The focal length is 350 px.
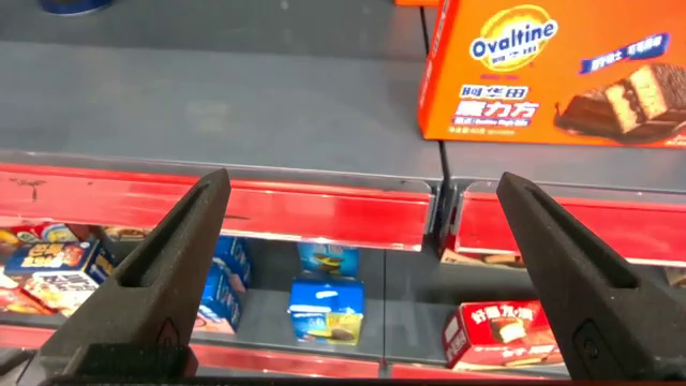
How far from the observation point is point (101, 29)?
1.101ft

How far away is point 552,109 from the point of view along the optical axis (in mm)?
216

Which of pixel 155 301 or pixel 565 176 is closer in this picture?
pixel 155 301

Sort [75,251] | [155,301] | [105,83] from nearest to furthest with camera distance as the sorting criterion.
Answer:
[155,301] → [105,83] → [75,251]

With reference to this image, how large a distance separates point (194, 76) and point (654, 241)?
0.357 m

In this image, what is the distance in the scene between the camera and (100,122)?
0.838 ft

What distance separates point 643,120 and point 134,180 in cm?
33.0

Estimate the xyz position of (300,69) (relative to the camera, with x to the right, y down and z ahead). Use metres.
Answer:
(-0.034, -0.104, 0.295)

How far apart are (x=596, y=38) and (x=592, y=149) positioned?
82mm

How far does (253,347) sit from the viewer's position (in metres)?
0.535

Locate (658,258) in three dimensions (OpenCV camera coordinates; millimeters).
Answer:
(215, 45, 235)

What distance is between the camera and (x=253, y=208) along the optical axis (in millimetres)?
235

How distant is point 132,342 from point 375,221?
7.21 inches

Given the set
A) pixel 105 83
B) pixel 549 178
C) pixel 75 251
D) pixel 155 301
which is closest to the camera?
pixel 155 301

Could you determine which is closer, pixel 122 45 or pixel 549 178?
pixel 549 178

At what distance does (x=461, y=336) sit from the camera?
0.495m

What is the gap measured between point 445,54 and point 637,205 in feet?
0.502

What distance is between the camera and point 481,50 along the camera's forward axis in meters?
0.188

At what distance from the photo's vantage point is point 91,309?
0.230 feet

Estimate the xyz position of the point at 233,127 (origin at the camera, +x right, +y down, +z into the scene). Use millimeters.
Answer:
(-77, -47, 251)

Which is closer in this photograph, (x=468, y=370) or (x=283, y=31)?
(x=283, y=31)

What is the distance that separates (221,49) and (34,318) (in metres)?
0.578

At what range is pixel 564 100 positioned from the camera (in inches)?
8.29
